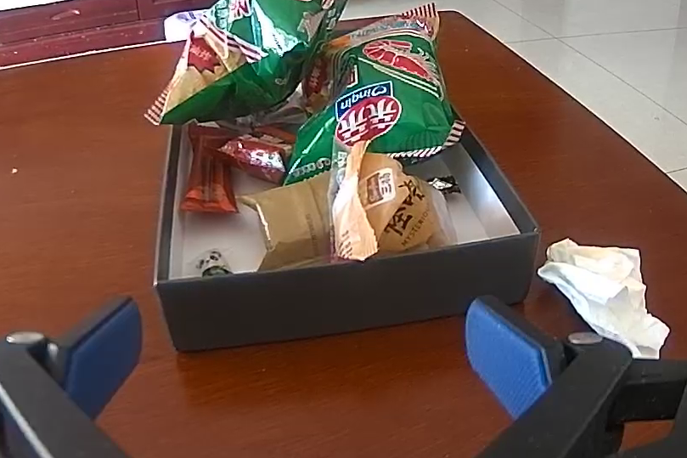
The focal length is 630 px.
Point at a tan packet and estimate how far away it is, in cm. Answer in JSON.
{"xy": [381, 207], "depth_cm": 30.9}
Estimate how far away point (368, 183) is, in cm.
32.4
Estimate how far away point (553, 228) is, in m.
0.358
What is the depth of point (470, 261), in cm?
29.6
